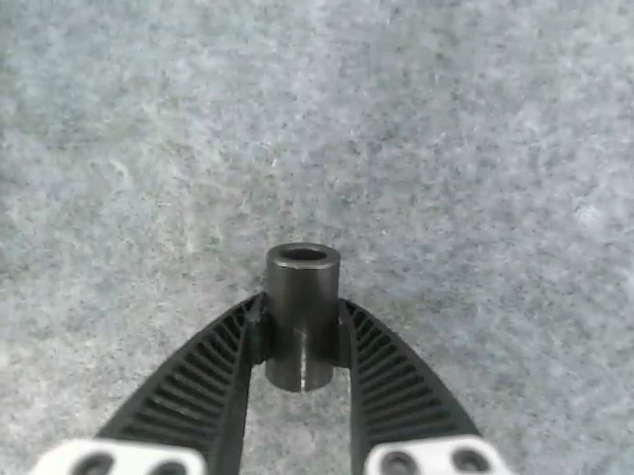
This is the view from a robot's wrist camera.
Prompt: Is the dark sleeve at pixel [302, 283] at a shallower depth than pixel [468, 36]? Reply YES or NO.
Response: YES.

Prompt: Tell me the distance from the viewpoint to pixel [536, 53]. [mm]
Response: 141

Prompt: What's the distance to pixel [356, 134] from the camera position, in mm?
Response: 142

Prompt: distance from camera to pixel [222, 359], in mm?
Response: 103

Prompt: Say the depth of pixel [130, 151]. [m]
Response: 0.146

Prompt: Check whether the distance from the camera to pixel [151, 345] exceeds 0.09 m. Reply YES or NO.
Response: YES.

